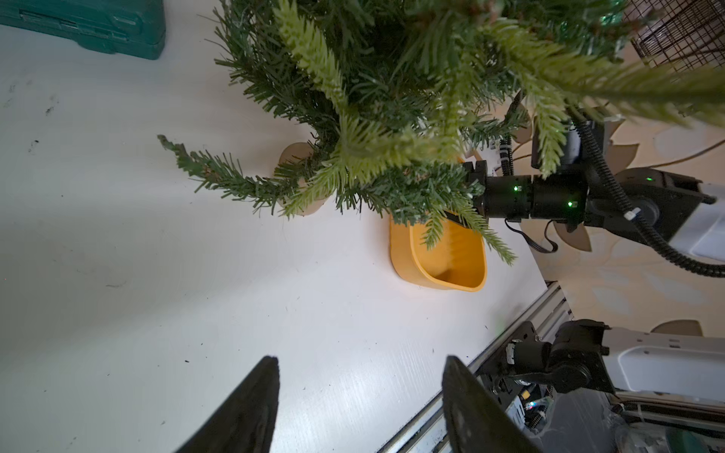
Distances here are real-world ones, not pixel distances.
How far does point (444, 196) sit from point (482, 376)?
1.248 feet

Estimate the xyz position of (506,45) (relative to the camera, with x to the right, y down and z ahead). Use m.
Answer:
(0.058, -0.068, 0.100)

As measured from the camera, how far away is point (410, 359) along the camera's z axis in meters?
0.359

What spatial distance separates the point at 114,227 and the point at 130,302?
6.8cm

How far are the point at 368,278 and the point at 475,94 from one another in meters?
0.290

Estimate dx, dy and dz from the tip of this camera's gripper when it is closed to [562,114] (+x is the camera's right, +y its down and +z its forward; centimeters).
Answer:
(8.0, -9.2, 0.5)

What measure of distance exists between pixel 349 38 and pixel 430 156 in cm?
6.5

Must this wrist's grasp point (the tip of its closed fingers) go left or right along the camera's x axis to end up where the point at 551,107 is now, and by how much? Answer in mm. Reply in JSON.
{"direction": "right", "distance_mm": 75}

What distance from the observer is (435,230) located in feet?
0.653

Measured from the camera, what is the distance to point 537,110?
0.106 m

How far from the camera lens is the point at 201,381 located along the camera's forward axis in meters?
0.236

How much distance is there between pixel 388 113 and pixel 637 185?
1.057 ft

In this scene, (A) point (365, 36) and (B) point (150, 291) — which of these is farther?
(B) point (150, 291)

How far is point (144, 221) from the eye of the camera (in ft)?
0.823

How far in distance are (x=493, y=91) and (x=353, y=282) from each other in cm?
27.9

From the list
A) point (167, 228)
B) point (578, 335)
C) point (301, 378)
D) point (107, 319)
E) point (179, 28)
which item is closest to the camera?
point (107, 319)

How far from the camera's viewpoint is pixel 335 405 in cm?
29.0

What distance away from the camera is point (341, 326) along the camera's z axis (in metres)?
0.322

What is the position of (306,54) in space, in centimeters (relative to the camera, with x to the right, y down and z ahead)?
(-2.2, -6.3, 9.9)

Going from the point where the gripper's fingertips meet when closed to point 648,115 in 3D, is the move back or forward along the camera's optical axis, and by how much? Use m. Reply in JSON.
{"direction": "back", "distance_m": 0.021}

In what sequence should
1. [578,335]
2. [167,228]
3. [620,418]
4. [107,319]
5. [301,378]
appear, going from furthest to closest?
[620,418] → [578,335] → [301,378] → [167,228] → [107,319]

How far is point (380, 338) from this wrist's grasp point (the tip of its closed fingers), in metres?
0.269

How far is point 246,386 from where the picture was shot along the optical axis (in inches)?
3.01

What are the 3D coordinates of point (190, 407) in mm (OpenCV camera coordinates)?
(-155, 152, 227)

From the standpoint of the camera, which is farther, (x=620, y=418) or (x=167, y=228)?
(x=620, y=418)

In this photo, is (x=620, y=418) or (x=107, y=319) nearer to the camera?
(x=107, y=319)

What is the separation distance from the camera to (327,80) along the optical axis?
113mm
